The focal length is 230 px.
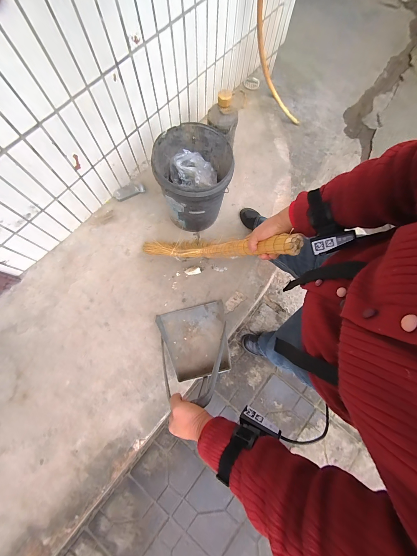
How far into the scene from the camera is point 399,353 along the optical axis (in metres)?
0.188

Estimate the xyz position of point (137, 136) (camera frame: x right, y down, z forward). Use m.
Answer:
(-0.341, -0.673, 1.083)

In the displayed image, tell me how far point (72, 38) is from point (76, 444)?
4.652 ft

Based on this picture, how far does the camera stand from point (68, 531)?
887 mm

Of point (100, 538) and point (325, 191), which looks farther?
point (100, 538)

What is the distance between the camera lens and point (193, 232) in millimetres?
1195

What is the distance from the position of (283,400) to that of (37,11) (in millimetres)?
1607

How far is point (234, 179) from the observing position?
130.3 centimetres

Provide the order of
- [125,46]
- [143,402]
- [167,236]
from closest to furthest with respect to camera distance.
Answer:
[125,46] → [143,402] → [167,236]

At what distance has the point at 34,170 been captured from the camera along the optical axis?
79.9 cm

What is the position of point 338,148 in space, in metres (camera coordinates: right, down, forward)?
(0.919, -0.915, 1.610)

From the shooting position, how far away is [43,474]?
903mm

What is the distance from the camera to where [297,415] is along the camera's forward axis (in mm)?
1107

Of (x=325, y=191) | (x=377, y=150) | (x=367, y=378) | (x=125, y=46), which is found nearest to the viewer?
(x=367, y=378)

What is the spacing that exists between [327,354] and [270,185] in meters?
1.184

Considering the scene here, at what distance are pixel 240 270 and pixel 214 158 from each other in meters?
0.528

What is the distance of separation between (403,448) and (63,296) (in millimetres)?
1227

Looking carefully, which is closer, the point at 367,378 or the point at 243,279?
the point at 367,378

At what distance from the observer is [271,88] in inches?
56.46

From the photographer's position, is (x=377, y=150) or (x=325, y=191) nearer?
(x=325, y=191)

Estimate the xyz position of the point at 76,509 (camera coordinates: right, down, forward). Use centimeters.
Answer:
(-52.0, 91.0, 89.5)

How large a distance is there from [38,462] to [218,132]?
1501mm

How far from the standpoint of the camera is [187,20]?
91.2cm
